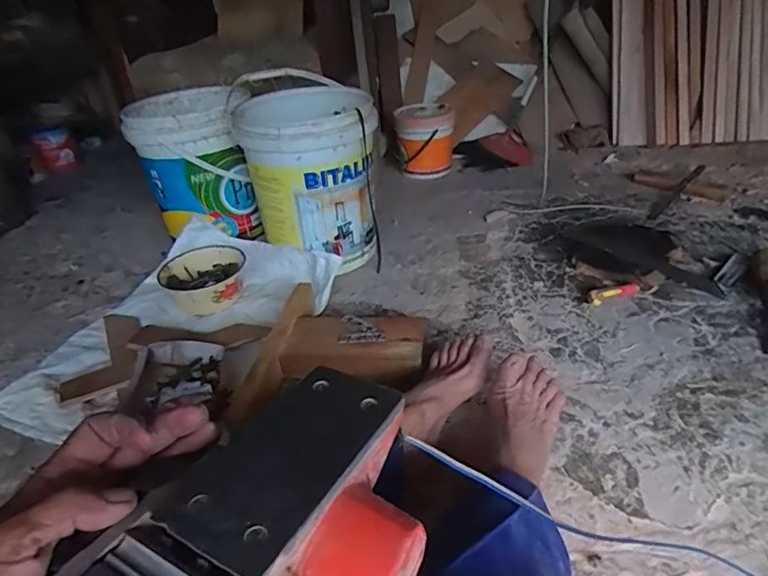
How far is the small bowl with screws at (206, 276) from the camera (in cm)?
112.3
